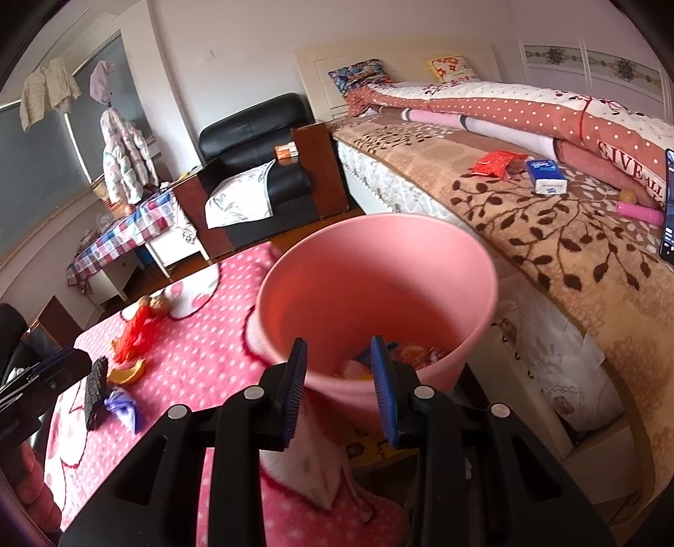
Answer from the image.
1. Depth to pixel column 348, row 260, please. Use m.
0.330 metres
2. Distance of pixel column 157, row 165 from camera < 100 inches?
yes
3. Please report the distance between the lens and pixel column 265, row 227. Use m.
1.418 metres
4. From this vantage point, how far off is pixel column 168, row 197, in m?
1.208 metres
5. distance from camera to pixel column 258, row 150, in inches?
59.5 inches
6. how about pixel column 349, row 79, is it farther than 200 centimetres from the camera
no
